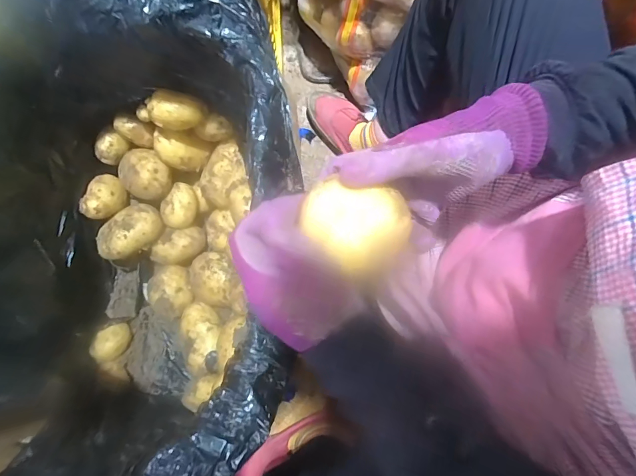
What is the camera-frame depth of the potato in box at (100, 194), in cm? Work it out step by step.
Edge pixels: (79, 200), (128, 200)
Physical size across the line of sight ≈ 7.9 cm
Size in the image = 128 - 79 = 49 px
Focal length ≈ 370 px
Depth = focal length × physical size / size in the image = 370 × 7.9 / 49 = 59.7 cm
